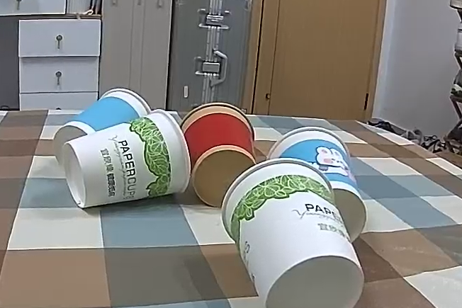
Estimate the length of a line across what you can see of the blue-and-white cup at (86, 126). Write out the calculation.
Physical size ≈ 10.3 cm
Endpoints: (53, 145), (140, 96)
Apparent size = √((140 − 53)² + (145 − 96)²) = 100 px
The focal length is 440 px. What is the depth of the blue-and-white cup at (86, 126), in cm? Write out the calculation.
Distance = focal length × physical size / apparent size = 440 × 10.3 / 100 = 45.3 cm
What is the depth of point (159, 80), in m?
1.853
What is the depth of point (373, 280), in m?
0.297
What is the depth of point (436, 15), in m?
2.312
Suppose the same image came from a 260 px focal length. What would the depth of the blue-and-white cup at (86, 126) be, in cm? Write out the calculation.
Distance = focal length × physical size / apparent size = 260 × 10.3 / 100 = 26.8 cm
